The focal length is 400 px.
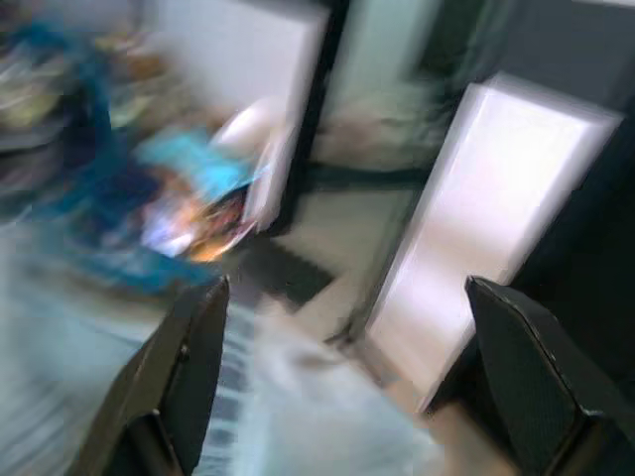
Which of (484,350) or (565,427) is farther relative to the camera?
(484,350)

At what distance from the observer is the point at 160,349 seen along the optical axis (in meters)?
0.077

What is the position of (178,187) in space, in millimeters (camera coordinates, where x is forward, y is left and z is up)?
(918, 321, 95)

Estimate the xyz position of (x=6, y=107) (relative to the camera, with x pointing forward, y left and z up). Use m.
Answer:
(0.861, 0.670, 0.260)

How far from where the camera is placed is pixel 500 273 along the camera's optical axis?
87.9 cm

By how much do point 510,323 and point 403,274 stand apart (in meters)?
1.012

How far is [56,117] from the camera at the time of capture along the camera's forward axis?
0.891 m

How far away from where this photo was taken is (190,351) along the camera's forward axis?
0.262 feet

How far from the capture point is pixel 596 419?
0.215 ft

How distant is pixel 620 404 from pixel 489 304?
35 mm

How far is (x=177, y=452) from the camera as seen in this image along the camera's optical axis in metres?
0.072

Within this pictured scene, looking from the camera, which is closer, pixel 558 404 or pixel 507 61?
pixel 558 404

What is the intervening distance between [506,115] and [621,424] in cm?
89.7

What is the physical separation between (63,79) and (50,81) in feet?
0.092

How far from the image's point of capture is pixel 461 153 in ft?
3.002

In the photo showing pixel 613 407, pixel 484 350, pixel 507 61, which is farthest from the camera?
pixel 507 61

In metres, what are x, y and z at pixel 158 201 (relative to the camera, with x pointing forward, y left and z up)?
(0.910, 0.363, 0.062)

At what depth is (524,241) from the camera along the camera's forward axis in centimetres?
83.7

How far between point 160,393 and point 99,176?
0.945 metres

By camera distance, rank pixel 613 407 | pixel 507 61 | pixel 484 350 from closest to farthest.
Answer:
pixel 613 407, pixel 484 350, pixel 507 61

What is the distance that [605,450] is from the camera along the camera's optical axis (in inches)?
2.51
